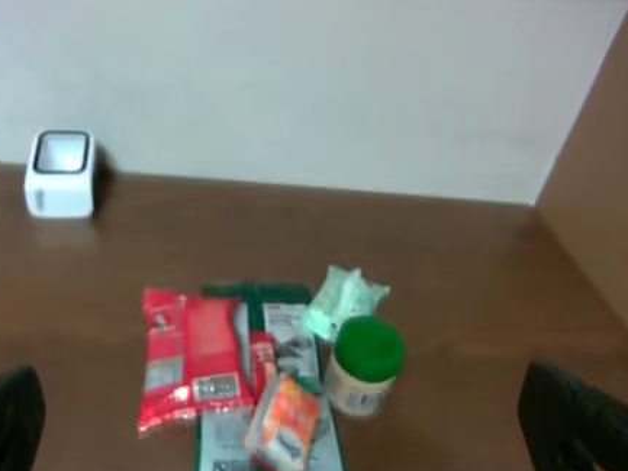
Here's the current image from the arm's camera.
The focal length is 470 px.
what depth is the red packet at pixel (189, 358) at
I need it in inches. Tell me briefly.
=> About 18.6 in from the camera.
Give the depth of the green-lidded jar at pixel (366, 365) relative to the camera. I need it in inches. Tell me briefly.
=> Depth: 17.8 in.
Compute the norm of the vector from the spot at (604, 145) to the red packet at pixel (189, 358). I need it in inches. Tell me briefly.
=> Around 26.2 in.
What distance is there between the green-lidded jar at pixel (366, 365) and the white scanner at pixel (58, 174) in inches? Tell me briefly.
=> That's roughly 19.3 in.
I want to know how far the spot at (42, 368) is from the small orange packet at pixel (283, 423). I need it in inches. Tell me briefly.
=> approx 10.4 in
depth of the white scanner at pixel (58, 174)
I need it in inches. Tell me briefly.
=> Somewhere near 24.8 in.
